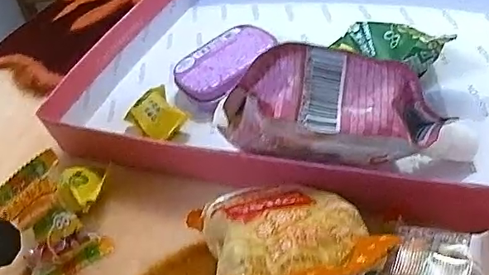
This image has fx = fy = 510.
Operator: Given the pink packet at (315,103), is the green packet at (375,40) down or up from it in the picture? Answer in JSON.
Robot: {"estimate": "up"}
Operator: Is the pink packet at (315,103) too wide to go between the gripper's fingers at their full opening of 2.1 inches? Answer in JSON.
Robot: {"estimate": false}
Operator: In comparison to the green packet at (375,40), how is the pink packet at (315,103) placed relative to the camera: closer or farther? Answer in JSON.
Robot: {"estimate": "closer"}
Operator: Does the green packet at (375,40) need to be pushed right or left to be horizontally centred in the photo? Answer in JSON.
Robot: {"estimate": "left"}
